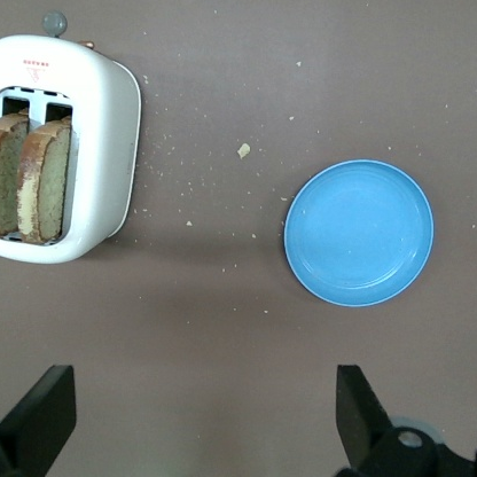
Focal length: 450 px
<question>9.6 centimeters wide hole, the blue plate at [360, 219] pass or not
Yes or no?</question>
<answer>no</answer>
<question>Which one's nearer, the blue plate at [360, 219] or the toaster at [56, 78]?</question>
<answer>the toaster</answer>
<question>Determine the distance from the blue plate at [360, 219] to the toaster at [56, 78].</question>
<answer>408 millimeters</answer>
